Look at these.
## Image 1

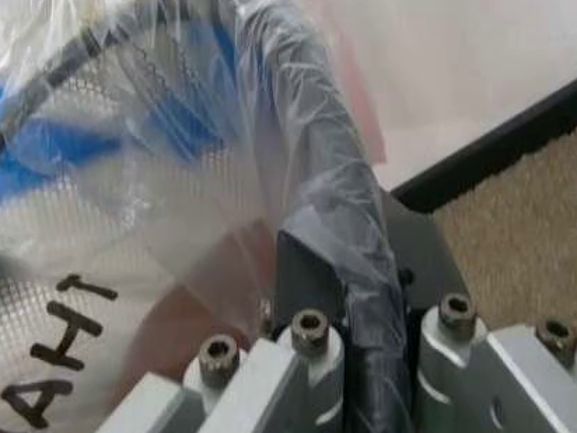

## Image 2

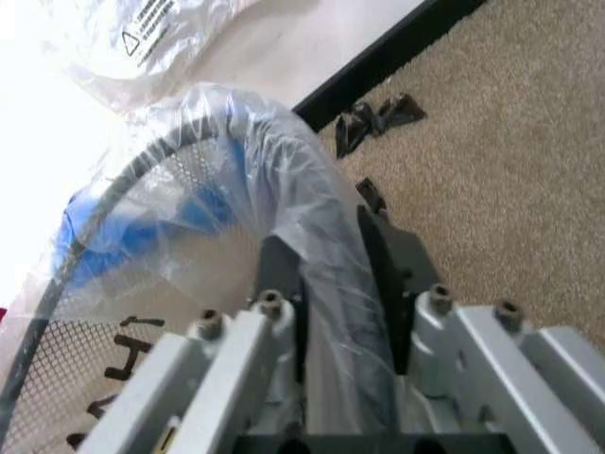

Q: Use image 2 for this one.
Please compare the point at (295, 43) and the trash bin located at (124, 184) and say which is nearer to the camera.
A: the trash bin located at (124, 184)
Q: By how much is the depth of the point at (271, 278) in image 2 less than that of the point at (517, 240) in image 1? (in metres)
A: 0.399 meters
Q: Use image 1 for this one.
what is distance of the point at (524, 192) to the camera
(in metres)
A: 0.513 meters
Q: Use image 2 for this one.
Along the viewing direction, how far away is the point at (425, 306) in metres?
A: 0.082 meters
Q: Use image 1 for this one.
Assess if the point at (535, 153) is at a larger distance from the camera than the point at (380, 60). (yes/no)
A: yes
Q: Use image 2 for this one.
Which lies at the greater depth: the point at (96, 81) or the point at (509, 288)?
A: the point at (96, 81)
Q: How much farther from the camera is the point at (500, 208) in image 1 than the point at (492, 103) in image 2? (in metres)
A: 0.164 meters
